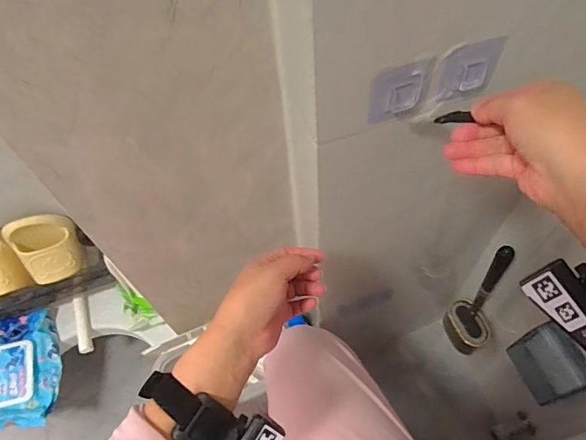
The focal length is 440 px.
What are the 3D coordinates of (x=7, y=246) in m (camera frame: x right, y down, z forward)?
(-0.508, 0.048, 0.800)

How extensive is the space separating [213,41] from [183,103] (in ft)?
0.22

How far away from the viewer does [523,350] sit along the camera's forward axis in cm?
67.8

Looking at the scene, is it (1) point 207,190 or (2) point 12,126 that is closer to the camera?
(2) point 12,126

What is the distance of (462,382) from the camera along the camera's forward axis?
96.3 cm

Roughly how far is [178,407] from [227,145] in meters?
0.27

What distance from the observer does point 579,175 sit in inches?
9.02

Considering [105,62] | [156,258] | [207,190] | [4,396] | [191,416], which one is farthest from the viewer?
[4,396]

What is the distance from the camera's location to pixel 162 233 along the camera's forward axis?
557mm

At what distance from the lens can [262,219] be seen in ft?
1.97

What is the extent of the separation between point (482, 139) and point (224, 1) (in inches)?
8.92

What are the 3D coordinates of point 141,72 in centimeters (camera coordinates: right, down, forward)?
(-12.7, -12.3, 37.1)

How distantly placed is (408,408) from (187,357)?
2.815ft

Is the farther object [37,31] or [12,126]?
[12,126]

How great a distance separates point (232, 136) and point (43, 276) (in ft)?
1.84

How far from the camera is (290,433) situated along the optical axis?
1.659 feet

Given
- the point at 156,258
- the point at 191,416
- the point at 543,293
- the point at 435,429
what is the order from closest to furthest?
the point at 543,293 → the point at 191,416 → the point at 156,258 → the point at 435,429

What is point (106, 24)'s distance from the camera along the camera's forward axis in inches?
12.97

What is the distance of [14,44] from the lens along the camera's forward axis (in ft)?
1.07

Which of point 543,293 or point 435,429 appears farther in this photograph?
point 435,429

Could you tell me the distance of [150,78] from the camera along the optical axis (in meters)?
0.38

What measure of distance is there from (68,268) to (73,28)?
626 millimetres

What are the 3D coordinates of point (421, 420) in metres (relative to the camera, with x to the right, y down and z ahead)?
(0.305, 0.474, 1.017)
